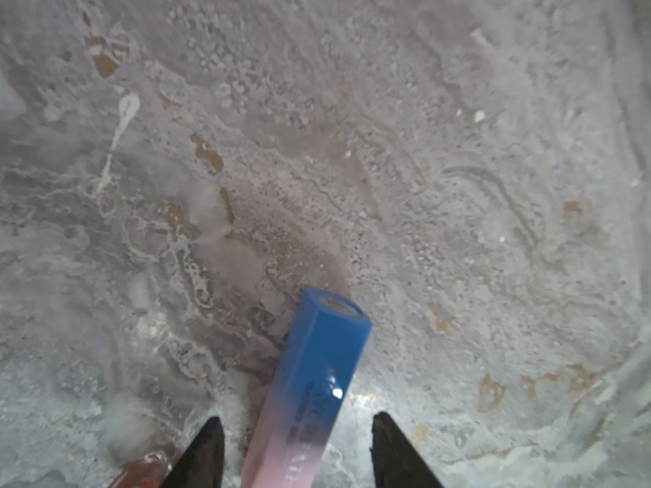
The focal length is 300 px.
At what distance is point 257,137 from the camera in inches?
3.46

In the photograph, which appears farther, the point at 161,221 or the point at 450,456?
the point at 450,456

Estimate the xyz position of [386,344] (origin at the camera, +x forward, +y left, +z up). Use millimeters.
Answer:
(110, -22, -34)

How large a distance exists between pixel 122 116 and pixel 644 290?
0.199 meters

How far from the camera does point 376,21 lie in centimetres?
9.0

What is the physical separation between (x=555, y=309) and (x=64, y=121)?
175mm

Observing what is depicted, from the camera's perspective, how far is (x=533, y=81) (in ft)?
0.346

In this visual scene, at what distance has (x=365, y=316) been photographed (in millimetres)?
99

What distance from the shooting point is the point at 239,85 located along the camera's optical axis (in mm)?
84

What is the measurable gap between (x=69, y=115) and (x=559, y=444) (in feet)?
0.711

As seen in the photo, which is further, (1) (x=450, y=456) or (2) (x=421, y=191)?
(1) (x=450, y=456)

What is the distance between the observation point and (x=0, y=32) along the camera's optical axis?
0.069 meters

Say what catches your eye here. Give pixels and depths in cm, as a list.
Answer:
- lipstick (318, 362): 8.4 cm

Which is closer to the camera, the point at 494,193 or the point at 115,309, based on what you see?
the point at 115,309

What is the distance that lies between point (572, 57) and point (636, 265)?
0.081 meters

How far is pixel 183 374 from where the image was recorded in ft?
0.307

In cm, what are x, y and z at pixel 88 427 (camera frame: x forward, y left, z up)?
(8.9, 7.7, -5.6)

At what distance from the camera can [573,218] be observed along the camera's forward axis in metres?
0.119
